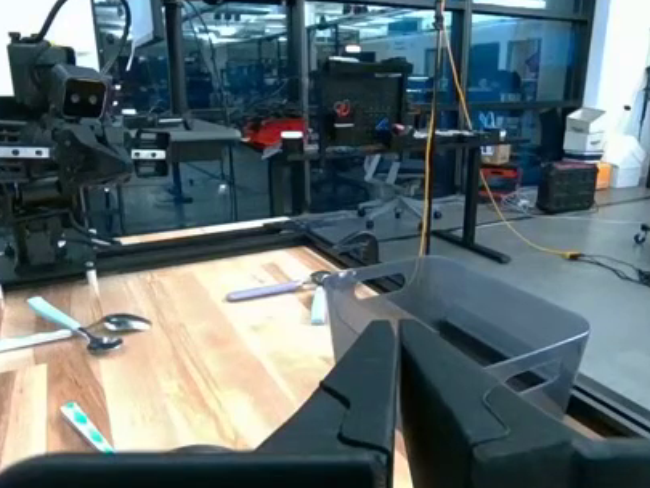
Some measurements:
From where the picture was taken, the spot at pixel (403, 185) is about 407 cm away.
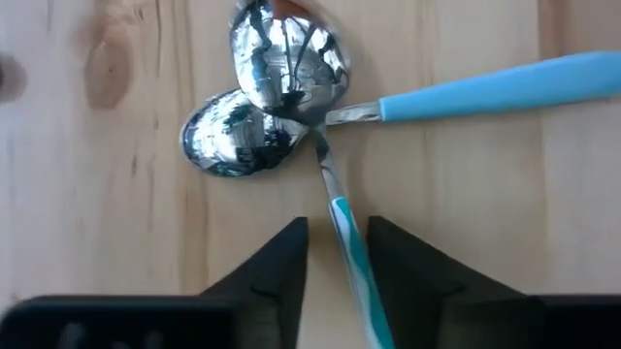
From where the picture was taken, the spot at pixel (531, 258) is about 10 cm away.
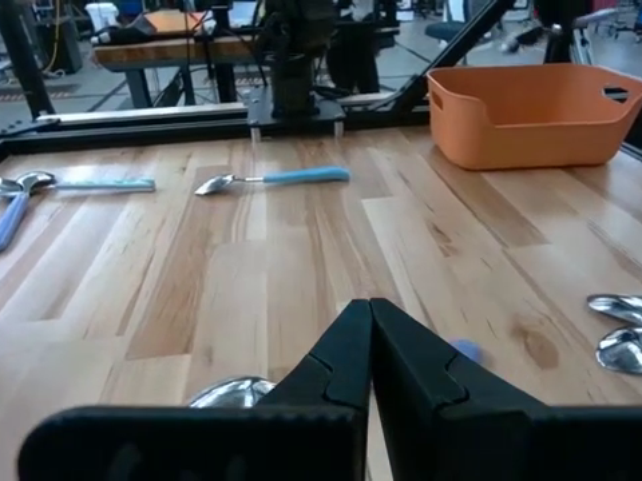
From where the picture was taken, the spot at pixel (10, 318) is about 29 cm away.
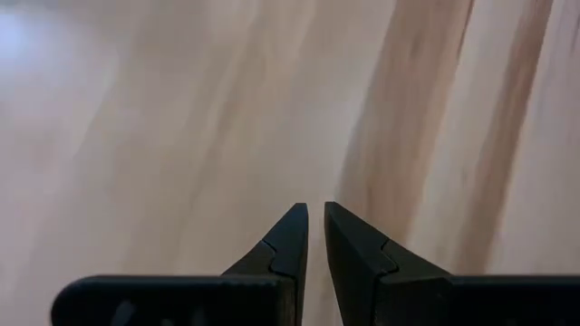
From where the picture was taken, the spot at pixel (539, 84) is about 16 cm away.
